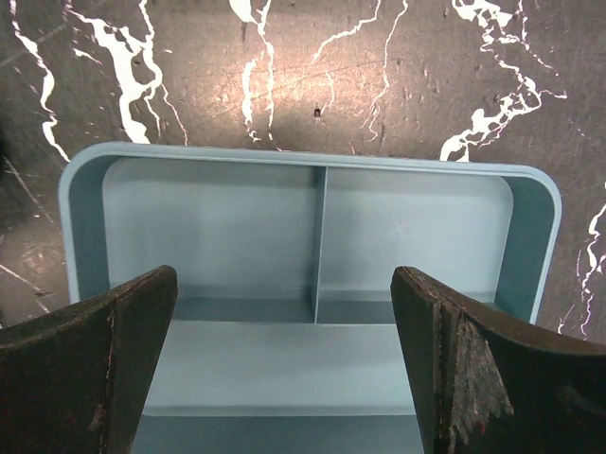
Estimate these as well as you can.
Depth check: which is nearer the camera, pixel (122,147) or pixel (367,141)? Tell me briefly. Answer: Looks like pixel (122,147).
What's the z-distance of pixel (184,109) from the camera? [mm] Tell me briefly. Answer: Approximately 169mm.
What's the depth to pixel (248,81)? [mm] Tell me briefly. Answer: Estimated at 168mm.
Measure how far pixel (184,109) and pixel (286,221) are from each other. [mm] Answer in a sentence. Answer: It comes to 71mm.
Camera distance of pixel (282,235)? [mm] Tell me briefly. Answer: 187mm from the camera.
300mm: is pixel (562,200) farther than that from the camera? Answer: nope
